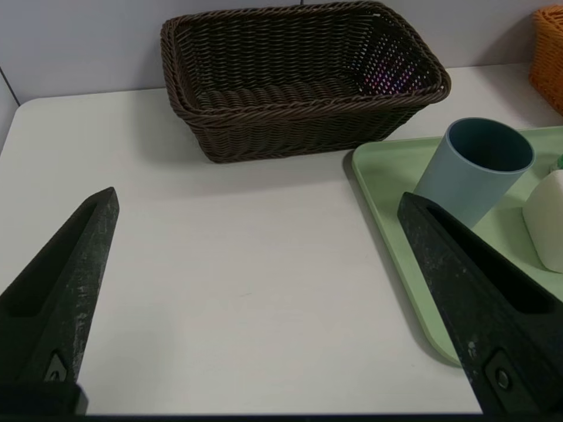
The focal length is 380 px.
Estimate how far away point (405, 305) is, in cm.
34.6
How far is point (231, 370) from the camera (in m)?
0.31
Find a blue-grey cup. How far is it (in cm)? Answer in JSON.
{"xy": [484, 156], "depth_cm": 36.1}
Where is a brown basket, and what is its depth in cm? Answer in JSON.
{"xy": [299, 80], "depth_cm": 53.6}
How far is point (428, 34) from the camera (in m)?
0.54
